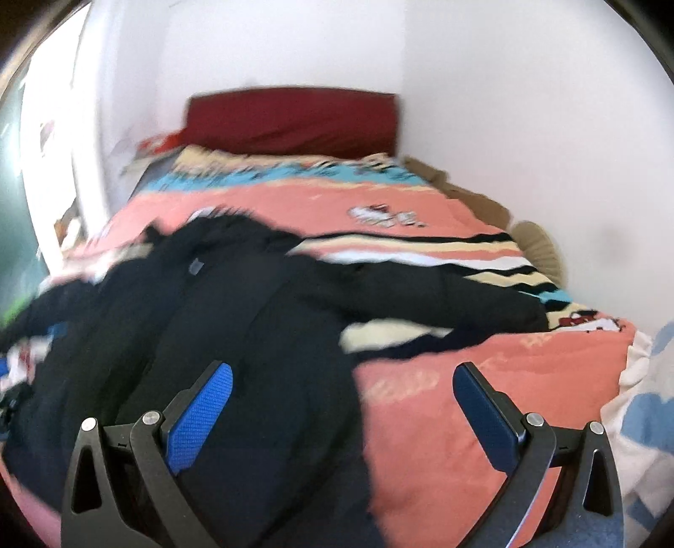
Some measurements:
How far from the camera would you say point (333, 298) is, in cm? 39.4
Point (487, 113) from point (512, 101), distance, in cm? 14.8
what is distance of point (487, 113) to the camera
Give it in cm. 72.2
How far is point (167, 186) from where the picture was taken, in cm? 105.0
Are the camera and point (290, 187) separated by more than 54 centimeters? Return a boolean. True
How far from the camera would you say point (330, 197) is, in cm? 95.7
